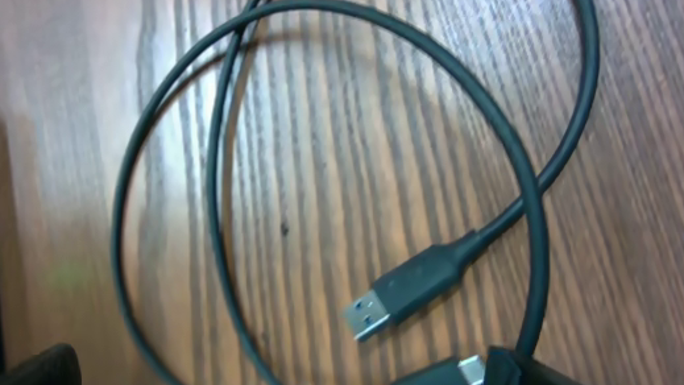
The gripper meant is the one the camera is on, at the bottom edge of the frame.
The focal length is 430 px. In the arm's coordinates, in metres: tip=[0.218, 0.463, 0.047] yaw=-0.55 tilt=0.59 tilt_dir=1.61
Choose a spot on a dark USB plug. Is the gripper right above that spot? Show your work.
Dark USB plug: pixel (422, 278)
Where the gripper would land: (347, 320)
Offset right in the image: about 0.026 m
Offset up in the image: about 0.017 m
Image right, in the arm's axes = (cos(yaw), sin(yaw)) = (cos(-0.55), sin(-0.55)) = (0.853, -0.523)
Image up, in the arm's axes = (-sin(yaw), cos(yaw)) = (0.523, 0.853)
Move = offset right * image right + offset up * image up = 0.026 * (0.853, -0.523) + 0.017 * (0.523, 0.853) = (0.031, 0.001) m
Goal = tip + move = (0.218, 0.463) + (0.031, 0.001) = (0.249, 0.464) m
Length of the move = sqrt(0.031^2 + 0.001^2) = 0.031 m
Lined up (within 0.02 m)? 0.031 >= 0.02, so no
